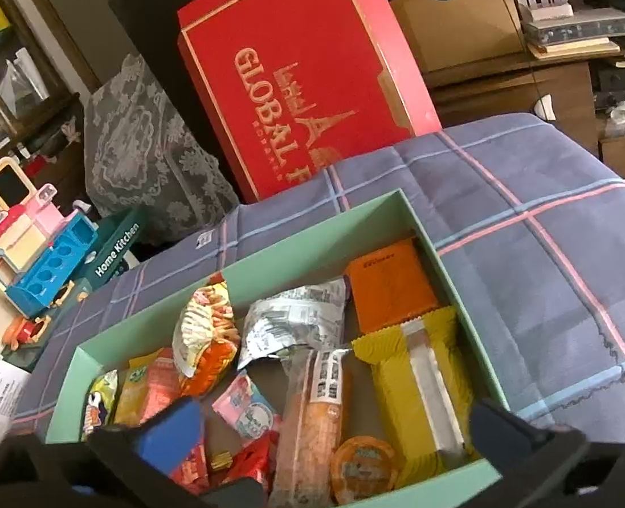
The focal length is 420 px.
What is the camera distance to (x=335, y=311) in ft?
1.08

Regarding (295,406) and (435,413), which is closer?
(435,413)

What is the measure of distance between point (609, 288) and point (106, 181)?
1.22m

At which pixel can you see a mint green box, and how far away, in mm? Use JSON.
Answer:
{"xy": [466, 322], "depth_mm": 221}

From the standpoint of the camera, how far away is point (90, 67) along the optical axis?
4.107 feet

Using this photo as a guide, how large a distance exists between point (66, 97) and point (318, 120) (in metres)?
1.10

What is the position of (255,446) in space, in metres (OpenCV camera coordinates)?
(-0.039, 0.125, 0.256)

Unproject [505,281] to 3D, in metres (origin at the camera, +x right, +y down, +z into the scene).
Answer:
(0.143, 0.019, 0.292)

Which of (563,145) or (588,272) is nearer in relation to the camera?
(588,272)

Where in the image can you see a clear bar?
[311, 425]

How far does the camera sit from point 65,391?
0.37 metres

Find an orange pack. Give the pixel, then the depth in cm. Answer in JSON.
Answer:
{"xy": [389, 287], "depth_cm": 31.0}

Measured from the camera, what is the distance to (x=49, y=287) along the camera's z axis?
0.85m

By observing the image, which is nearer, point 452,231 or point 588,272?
point 588,272

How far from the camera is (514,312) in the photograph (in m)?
0.27

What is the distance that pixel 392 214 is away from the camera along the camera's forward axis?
351 millimetres

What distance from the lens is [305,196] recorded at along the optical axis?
54.0cm

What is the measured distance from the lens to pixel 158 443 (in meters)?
0.09

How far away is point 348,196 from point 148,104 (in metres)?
0.80

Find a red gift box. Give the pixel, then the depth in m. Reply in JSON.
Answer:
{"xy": [300, 77], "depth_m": 0.611}

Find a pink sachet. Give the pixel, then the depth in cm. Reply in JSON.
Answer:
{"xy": [246, 407], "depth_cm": 28.4}

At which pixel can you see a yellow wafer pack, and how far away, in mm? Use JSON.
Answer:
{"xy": [415, 379], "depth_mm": 228}

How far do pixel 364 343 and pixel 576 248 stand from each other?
0.601ft
